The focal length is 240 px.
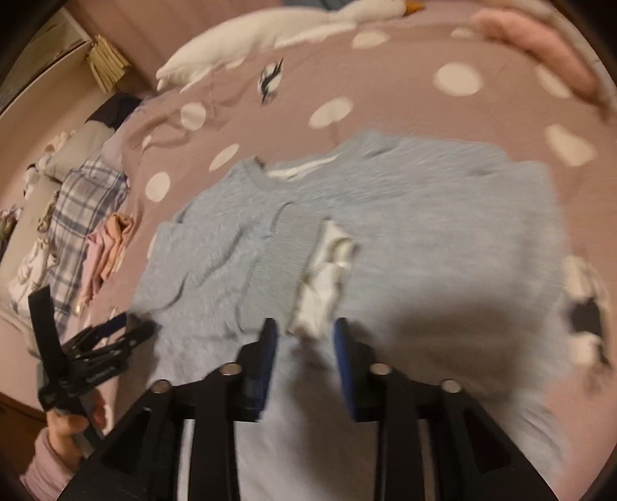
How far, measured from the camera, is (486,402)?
0.251 feet

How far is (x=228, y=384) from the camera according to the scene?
71 mm

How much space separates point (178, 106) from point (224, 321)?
1.671ft

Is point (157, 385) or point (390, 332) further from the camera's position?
point (390, 332)

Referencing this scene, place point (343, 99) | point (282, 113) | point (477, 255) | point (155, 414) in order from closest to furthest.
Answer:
point (155, 414) < point (477, 255) < point (343, 99) < point (282, 113)

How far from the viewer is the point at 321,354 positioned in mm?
131

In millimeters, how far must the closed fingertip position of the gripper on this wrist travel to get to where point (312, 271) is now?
39

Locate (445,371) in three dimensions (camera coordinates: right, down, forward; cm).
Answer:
(6.8, 5.3, 9.5)

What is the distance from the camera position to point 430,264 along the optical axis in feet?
0.43

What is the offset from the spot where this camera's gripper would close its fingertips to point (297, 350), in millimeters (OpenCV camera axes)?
(-7, 16, 10)

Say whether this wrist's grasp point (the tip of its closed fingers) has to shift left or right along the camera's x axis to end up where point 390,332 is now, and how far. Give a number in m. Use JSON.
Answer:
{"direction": "right", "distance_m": 0.045}

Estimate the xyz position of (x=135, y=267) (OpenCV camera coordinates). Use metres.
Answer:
(-0.316, 0.005, 0.349)

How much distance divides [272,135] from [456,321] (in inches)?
13.62

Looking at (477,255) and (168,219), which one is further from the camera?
(168,219)

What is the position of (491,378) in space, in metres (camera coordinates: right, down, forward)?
(0.091, 0.057, 0.081)

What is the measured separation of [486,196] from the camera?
0.416 feet

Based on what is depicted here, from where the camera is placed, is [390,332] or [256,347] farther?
[390,332]

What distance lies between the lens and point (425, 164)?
168mm

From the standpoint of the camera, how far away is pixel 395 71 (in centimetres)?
24.4

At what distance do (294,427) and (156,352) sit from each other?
0.18 meters

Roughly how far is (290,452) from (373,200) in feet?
0.60

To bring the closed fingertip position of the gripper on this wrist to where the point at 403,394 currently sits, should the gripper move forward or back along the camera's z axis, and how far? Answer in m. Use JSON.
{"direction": "back", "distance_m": 0.065}

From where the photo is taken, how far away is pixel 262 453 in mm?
108

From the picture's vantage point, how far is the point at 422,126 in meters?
0.20

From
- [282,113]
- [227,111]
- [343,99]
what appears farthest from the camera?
[227,111]

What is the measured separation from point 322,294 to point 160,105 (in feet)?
2.09
